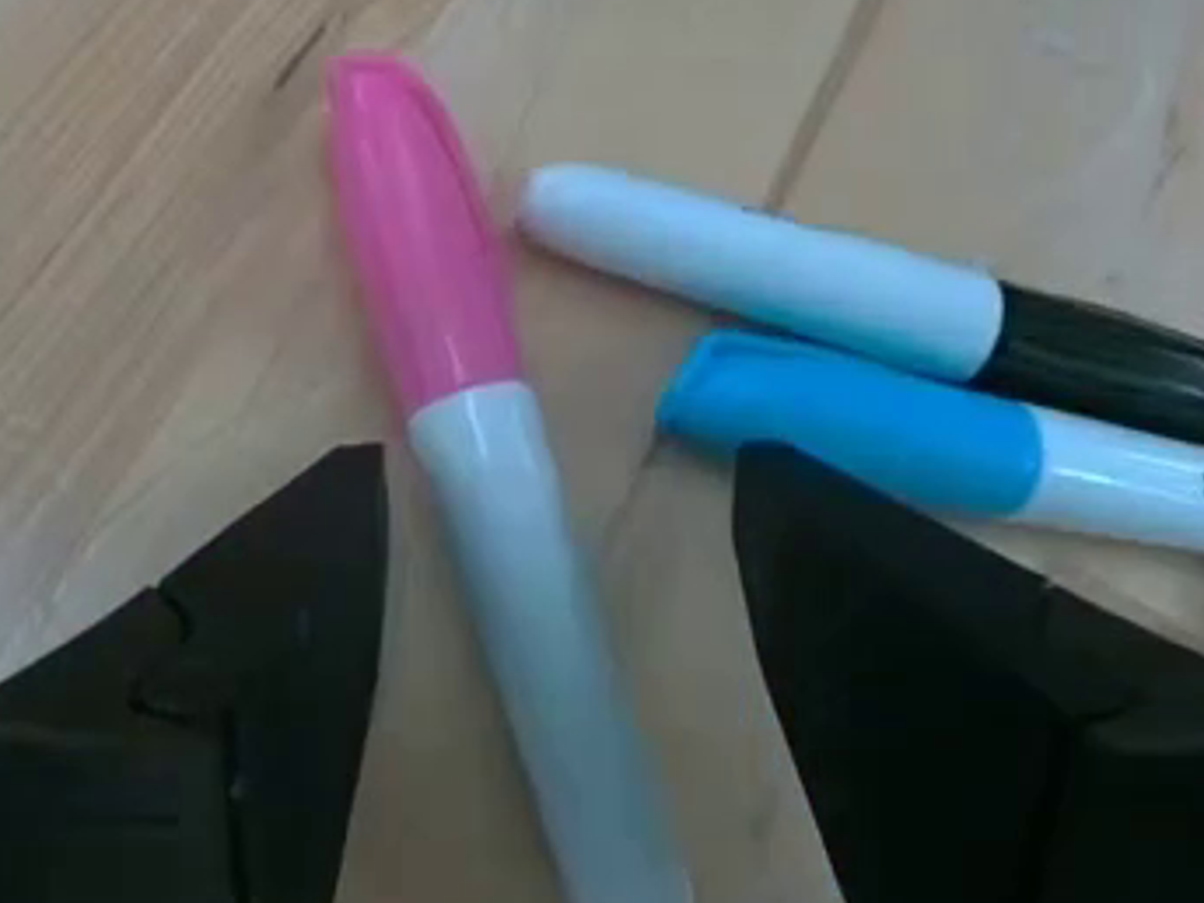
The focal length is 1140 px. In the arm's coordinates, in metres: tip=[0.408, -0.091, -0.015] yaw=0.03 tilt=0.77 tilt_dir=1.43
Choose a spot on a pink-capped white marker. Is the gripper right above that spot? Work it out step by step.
Pink-capped white marker: at (453, 414)
Going straight down, the gripper lands at: (570, 502)
Gap right in the picture ≈ -0.013 m
Gap up in the picture ≈ 0.004 m
Picture right, in the arm's axes = (cos(yaw), sin(yaw)) = (cos(0.03), sin(0.03)) = (1.000, 0.030)
Picture up, in the arm's axes = (-sin(yaw), cos(yaw)) = (-0.030, 1.000)
Move = gap right × picture right + gap up × picture up = -0.013 × (1.000, 0.030) + 0.004 × (-0.030, 1.000) = (-0.013, 0.004) m
Target = tip + move = (0.408, -0.091) + (-0.013, 0.004) = (0.395, -0.087) m
Distance to move = √((-0.013)² + 0.004²) = 0.014 m
Lined up (within 0.02 m)? 0.014 < 0.02, so yes
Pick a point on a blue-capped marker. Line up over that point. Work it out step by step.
Blue-capped marker: at (1020, 453)
Going straight down, the gripper lands at: (570, 502)
Gap right in the picture ≈ 0.039 m
Gap up in the picture ≈ 0.003 m
Picture right, in the arm's axes = (cos(yaw), sin(yaw)) = (cos(0.03), sin(0.03)) = (1.000, 0.030)
Picture up, in the arm's axes = (-sin(yaw), cos(yaw)) = (-0.030, 1.000)
Move = gap right × picture right + gap up × picture up = 0.039 × (1.000, 0.030) + 0.003 × (-0.030, 1.000) = (0.039, 0.004) m
Target = tip + move = (0.408, -0.091) + (0.039, 0.004) = (0.447, -0.087) m
Distance to move = √(0.039² + 0.004²) = 0.039 m
Lined up before moving (within 0.02 m)? 0.039 ≥ 0.02, so no
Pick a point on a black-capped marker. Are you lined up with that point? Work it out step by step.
Black-capped marker: at (915, 313)
Going straight down, the gripper lands at: (570, 502)
Gap right in the picture ≈ 0.030 m
Gap up in the picture ≈ 0.015 m
Picture right, in the arm's axes = (cos(yaw), sin(yaw)) = (cos(0.03), sin(0.03)) = (1.000, 0.030)
Picture up, in the arm's axes = (-sin(yaw), cos(yaw)) = (-0.030, 1.000)
Move = gap right × picture right + gap up × picture up = 0.030 × (1.000, 0.030) + 0.015 × (-0.030, 1.000) = (0.030, 0.016) m
Target = tip + move = (0.408, -0.091) + (0.030, 0.016) = (0.438, -0.075) m
Distance to move = √(0.030² + 0.016²) = 0.034 m
Lined up (within 0.02 m)? 0.034 ≥ 0.02, so no
